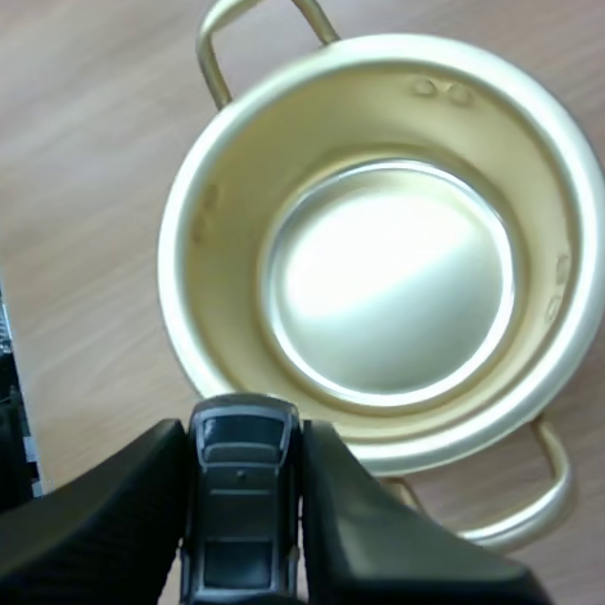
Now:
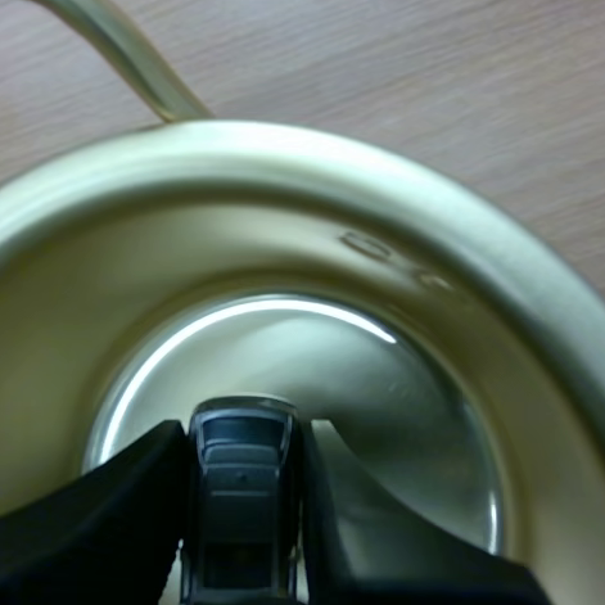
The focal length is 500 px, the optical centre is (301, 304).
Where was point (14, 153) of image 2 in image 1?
hidden
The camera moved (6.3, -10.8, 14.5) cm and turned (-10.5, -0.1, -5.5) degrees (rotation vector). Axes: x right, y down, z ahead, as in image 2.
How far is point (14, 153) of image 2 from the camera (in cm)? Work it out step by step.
Match in image 1: hidden, so can't triangulate
Depth ≈ 16.5 cm
